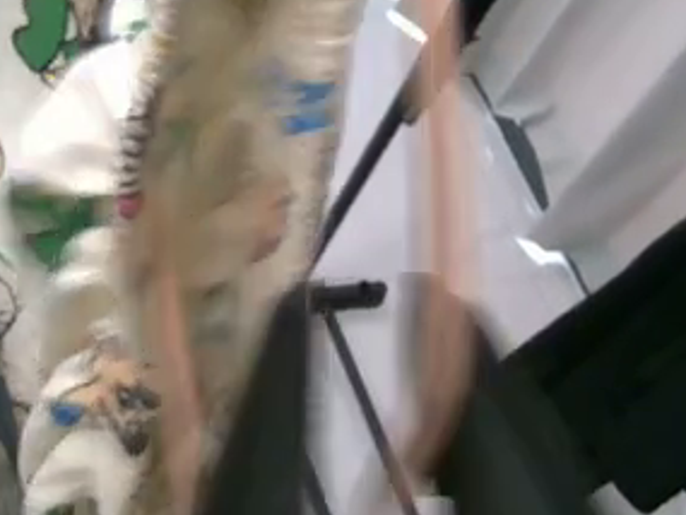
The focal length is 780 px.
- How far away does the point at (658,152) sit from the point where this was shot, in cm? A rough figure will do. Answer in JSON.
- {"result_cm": 153}
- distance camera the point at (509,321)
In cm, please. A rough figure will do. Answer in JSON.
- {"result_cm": 156}
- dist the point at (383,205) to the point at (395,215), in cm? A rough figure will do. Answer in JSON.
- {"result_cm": 3}
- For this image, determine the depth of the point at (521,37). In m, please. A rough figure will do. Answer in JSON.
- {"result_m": 1.85}
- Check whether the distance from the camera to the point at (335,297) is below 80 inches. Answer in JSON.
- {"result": true}
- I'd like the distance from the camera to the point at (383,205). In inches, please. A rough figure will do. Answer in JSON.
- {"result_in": 64}
